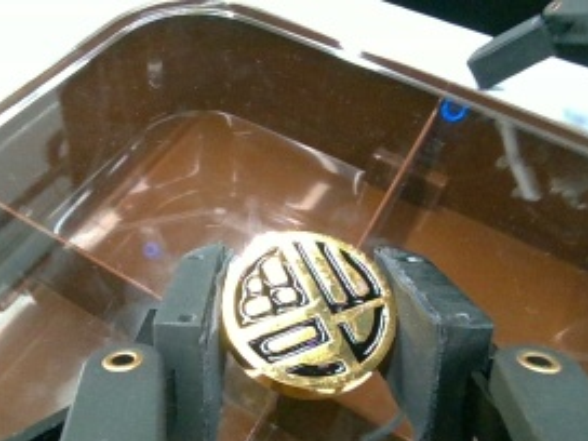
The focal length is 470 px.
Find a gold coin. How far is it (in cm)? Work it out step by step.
Position in the image: (305, 321)
Opposite edges: (224, 286), (392, 342)
Apparent size = √((392 − 224)² + (342 − 286)²) = 177 px
Real size ≈ 3.4 cm
Distance from the camera = focal length × real size / apparent size = 470 × 3.4 / 177 = 9.0 cm
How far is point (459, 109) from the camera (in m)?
0.18
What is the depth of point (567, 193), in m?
0.18
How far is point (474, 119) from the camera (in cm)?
17.7
